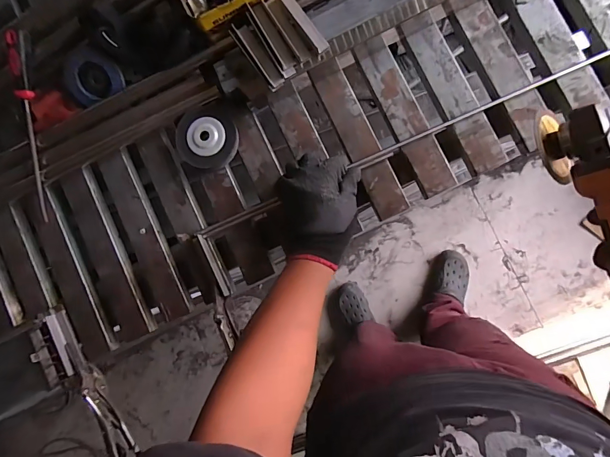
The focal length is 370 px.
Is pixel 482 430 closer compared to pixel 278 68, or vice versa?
pixel 482 430

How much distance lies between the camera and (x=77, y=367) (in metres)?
0.590

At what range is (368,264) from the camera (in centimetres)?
140.2

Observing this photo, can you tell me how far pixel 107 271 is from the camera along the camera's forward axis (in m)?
0.610

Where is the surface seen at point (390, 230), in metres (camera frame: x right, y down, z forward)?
(0.322, 0.008, 1.391)

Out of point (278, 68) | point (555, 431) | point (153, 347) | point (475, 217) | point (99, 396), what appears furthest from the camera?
point (153, 347)

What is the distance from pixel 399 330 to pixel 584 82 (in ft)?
3.416

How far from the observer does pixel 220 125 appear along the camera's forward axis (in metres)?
0.561

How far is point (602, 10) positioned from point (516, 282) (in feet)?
3.344

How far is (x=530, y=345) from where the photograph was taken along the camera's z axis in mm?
1309

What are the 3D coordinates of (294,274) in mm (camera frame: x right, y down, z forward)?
(-13, 58, 466)

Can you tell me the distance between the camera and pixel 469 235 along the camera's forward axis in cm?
134.8

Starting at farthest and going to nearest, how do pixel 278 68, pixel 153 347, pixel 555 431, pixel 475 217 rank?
1. pixel 153 347
2. pixel 475 217
3. pixel 278 68
4. pixel 555 431

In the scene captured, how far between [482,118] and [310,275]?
1.111 ft

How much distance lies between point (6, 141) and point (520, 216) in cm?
145.6

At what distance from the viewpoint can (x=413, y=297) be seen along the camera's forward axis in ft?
4.498

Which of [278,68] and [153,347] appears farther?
[153,347]

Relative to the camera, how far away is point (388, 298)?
1.381m

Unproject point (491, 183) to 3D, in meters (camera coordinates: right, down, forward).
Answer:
(0.675, -0.164, 1.335)

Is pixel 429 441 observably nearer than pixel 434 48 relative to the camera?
Yes

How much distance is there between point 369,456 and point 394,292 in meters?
1.070

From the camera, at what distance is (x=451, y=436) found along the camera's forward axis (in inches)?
11.94

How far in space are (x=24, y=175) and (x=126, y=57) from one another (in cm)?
27.5
